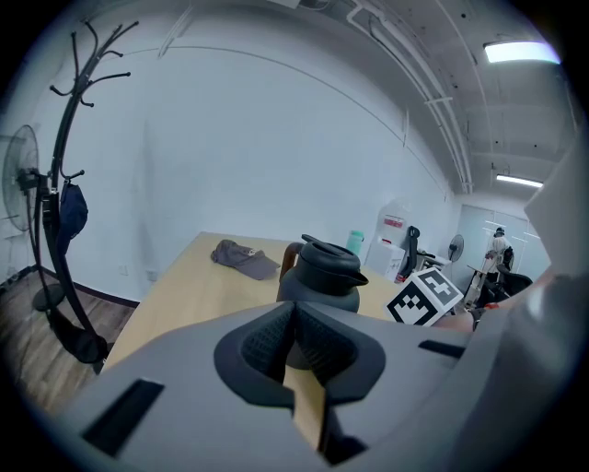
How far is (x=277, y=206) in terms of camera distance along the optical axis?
3.386 feet

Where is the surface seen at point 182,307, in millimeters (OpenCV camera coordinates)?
(-284, 185, 272)

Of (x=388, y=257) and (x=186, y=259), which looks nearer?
(x=186, y=259)

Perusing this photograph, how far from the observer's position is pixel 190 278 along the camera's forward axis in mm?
387

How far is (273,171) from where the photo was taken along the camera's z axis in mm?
957

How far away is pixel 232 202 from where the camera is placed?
906 mm

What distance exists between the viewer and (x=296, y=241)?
1.159 m

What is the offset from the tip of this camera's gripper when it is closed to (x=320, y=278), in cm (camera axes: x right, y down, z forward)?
(2.7, 0.7, 7.4)

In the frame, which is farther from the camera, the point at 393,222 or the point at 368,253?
the point at 368,253

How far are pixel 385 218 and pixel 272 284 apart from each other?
151.7 centimetres

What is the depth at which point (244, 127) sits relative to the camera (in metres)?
0.802

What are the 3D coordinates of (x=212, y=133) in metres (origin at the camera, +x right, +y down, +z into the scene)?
(-0.556, -0.677, 0.732)

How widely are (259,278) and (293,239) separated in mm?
685

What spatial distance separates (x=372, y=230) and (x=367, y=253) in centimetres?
28.7

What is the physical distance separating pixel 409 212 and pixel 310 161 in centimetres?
124.8

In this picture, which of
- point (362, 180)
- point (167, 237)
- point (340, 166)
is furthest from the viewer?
point (362, 180)

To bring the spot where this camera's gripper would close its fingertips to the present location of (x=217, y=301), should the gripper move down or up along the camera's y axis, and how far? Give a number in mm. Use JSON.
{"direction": "down", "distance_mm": 131}

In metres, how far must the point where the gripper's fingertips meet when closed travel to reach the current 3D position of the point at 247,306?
0.305

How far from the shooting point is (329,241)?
1.292 meters

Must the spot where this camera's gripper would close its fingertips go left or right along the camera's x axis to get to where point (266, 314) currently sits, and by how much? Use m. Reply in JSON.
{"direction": "left", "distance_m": 0.027}

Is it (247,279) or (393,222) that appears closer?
(247,279)

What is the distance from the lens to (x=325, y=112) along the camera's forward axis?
97.4 cm

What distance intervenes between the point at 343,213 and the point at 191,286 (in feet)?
4.131

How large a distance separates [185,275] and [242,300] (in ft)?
0.768

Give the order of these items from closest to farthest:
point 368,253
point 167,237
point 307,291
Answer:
point 307,291, point 167,237, point 368,253

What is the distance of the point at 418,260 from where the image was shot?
2104 millimetres

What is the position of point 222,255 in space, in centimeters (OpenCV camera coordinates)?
(-29.7, 8.8, 52.8)
